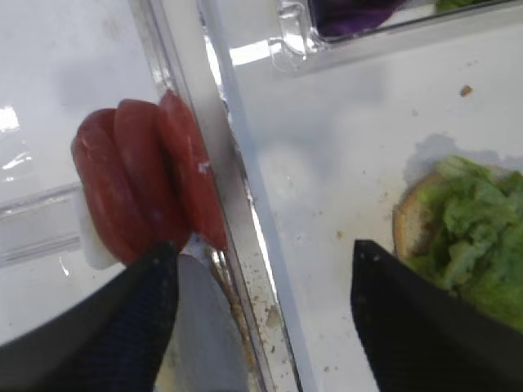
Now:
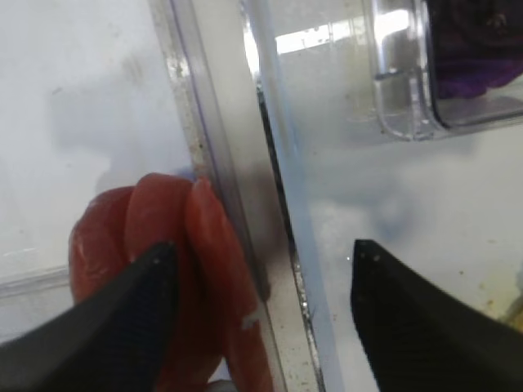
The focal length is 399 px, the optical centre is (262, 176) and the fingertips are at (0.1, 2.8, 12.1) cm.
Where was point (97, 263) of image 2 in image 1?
[96, 145]
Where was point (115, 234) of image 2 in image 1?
[107, 128]
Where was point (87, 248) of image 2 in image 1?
[88, 137]
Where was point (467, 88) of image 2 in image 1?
[349, 29]
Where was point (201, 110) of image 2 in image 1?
[165, 49]
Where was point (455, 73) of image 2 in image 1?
[341, 19]
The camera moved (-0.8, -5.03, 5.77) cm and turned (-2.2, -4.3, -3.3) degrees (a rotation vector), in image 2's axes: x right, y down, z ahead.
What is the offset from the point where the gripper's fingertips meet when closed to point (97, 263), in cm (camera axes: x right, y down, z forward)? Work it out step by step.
Match in image 1: (96, 145)
Lens distortion: small
Without the rotation = (96, 145) rotated by (2.2, 4.3, 3.3) degrees = (132, 122)
Shift in y = 122 − 263 = -141 px
Pixels from centre = 122 − 176 = -54 px
Depth = (focal length × move down − pixels from centre × move ahead) / shift = (399 × (-5.03) − (-54) × 5.77) / (-141) = (-2006.97 − (-311.58)) / (-141) = -1695.39 / (-141) = 12.0 cm
Right of the camera = (x − centre x) × depth / focal length = (97 − 262) × 12.0 / 399 = -5.0 cm
Down from the camera = (y − centre y) × depth / focal length = (263 − 176) × 12.0 / 399 = 2.6 cm
Offset = (right, down, depth) − fingertips = (-5.0, 2.6, 12.0) − (0.1, 2.8, 12.1) = (-5.1, -0.2, -0.1) cm
Would closing now pinch that exact spot? no
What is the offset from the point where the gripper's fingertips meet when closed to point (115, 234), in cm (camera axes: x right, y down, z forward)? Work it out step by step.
Match in image 1: (107, 128)
Lens distortion: small
Without the rotation = (107, 128) rotated by (2.2, 4.3, 3.3) degrees = (143, 106)
Shift in y = 106 − 234 = -128 px
Pixels from centre = 106 − 176 = -70 px
Depth = (focal length × move down − pixels from centre × move ahead) / shift = (399 × (-5.03) − (-70) × 5.77) / (-128) = (-2006.97 − (-403.9)) / (-128) = -1603.07 / (-128) = 12.5 cm
Right of the camera = (x − centre x) × depth / focal length = (115 − 262) × 12.5 / 399 = -4.6 cm
Down from the camera = (y − centre y) × depth / focal length = (234 − 176) × 12.5 / 399 = 1.8 cm
Offset = (right, down, depth) − fingertips = (-4.6, 1.8, 12.5) − (0.1, 2.8, 12.1) = (-4.7, -1.0, 0.4) cm
Would closing now pinch that exact spot? maybe
